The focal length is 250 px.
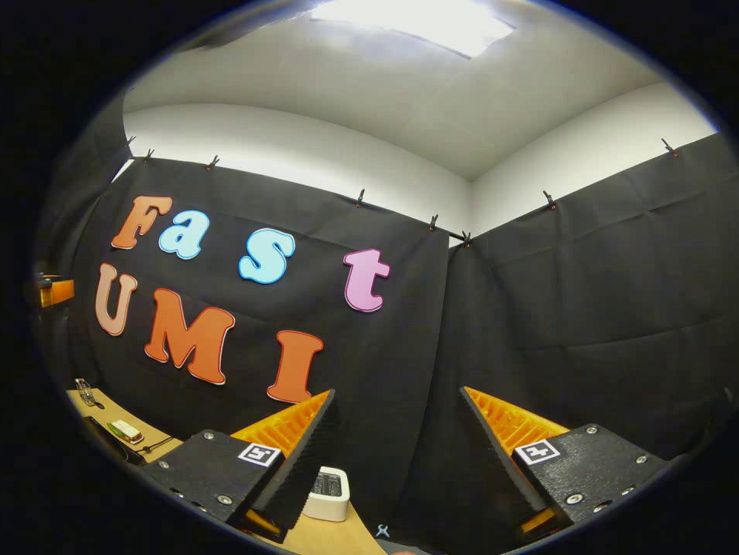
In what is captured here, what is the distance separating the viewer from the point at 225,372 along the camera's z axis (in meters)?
0.70

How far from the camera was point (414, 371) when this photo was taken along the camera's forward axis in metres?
0.89

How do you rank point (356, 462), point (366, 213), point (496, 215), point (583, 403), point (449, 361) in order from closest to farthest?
point (583, 403) → point (356, 462) → point (449, 361) → point (366, 213) → point (496, 215)

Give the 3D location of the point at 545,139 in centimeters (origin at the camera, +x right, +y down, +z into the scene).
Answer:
(172.2, -163.2, 165.1)

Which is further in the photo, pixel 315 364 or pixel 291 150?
pixel 291 150

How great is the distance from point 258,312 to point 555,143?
8.994 feet

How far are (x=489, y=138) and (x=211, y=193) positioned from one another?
2.68 m

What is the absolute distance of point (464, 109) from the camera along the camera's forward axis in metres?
1.83

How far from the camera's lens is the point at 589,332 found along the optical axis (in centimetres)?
45.6

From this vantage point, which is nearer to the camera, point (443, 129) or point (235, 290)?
point (235, 290)

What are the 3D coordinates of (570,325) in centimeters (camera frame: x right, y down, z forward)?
(57.4, 15.6, 52.4)

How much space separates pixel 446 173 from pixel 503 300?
2.50m

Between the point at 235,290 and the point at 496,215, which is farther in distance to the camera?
the point at 496,215

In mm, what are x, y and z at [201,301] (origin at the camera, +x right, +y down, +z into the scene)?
(-622, 91, 750)

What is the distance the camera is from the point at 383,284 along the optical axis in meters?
1.02

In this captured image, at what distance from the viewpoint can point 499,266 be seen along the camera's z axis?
3.034 ft

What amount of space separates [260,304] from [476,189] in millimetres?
2784

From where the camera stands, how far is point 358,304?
0.95 m

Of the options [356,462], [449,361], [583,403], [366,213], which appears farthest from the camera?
[366,213]

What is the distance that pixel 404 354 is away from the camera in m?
0.91

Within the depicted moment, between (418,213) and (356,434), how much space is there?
2230 mm

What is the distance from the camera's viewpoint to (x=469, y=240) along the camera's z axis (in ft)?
4.05

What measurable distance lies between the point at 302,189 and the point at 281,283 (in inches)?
22.60
